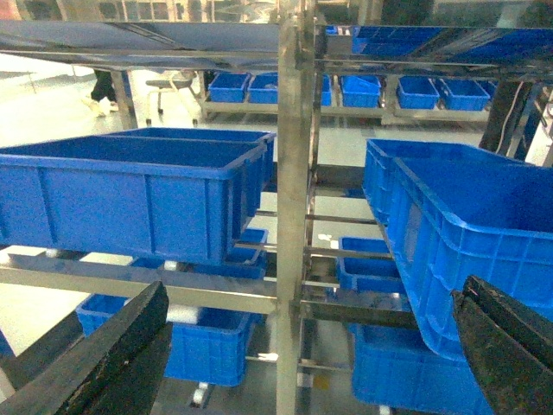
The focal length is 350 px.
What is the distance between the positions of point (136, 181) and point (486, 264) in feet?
1.623

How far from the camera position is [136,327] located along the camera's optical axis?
0.079 metres

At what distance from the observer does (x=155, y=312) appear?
8.9 centimetres

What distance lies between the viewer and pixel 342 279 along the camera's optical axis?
110.3cm

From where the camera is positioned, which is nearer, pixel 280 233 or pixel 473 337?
pixel 473 337

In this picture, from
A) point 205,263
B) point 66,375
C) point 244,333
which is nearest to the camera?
point 66,375

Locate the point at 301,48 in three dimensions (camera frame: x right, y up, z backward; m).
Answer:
(0.018, 0.176, -0.366)

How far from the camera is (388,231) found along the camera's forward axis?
0.755 m

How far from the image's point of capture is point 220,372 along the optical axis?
846mm

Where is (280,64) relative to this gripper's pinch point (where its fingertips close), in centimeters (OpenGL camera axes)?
(-1.3, 18.6, -27.5)

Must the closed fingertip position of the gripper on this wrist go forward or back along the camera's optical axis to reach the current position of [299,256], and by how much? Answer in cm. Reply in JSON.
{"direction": "forward", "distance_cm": 39.4}

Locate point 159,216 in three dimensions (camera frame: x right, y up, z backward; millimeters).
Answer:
(-205, -1, -572)

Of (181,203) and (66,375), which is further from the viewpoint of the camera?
(181,203)

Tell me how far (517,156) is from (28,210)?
128.9 centimetres

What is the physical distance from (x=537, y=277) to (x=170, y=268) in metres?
0.518

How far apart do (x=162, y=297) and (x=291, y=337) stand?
0.517 m

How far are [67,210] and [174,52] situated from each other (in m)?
0.334

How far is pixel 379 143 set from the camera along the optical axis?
1.175 meters

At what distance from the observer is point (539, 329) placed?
0.073 metres

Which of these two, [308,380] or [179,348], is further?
[308,380]

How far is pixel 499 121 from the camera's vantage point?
1.106 m

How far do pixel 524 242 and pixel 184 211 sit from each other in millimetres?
455

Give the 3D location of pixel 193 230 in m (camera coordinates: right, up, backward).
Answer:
(-0.148, -0.024, -0.572)

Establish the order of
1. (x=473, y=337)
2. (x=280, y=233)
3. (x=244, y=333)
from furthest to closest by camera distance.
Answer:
(x=244, y=333) > (x=280, y=233) > (x=473, y=337)

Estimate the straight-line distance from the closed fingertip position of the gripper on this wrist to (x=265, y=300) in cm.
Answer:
46.0

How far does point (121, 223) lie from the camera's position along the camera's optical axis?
0.587 m

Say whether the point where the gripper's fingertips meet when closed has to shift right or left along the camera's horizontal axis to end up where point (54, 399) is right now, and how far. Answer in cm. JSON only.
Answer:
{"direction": "left", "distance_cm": 4.8}
